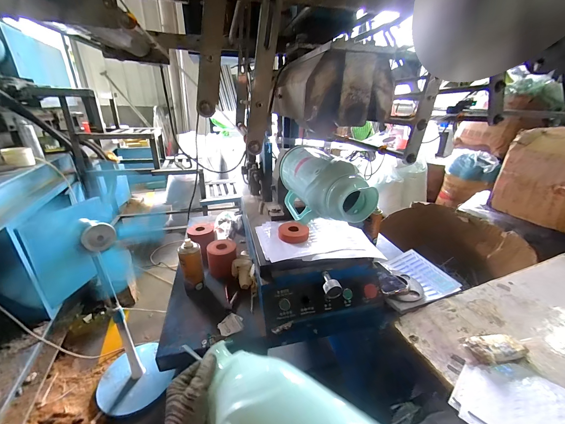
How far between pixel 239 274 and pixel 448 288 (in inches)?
26.92

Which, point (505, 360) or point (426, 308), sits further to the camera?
point (426, 308)

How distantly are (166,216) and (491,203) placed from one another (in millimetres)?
2636

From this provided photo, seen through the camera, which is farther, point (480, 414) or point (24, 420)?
point (24, 420)

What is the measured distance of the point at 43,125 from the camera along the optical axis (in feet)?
4.862

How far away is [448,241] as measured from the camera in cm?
138.6

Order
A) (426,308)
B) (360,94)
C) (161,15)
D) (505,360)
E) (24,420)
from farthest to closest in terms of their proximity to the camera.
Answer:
(24,420) > (161,15) > (426,308) > (505,360) > (360,94)

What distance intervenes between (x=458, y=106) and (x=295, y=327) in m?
0.834

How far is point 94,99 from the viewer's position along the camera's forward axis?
4.825 feet

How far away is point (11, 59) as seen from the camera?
1453 millimetres

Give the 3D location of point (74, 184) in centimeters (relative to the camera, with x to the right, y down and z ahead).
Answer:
(-136.8, -17.6, 158.2)

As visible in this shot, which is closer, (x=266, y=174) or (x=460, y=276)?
(x=266, y=174)

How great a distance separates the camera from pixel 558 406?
468 mm

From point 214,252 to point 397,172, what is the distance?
242.0 cm

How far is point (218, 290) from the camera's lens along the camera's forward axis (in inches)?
30.83

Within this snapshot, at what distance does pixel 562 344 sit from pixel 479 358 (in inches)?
10.87

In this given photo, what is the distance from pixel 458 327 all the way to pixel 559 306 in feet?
1.243

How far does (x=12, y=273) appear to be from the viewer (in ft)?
3.317

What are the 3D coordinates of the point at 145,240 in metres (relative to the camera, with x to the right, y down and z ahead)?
(-1.222, 0.260, 2.143)

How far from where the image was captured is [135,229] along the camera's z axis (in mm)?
2232

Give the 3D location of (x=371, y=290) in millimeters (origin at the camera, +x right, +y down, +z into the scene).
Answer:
(260, 229, 702)

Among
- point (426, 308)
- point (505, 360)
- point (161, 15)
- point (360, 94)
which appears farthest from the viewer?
point (161, 15)

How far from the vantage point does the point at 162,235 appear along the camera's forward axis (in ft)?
6.901
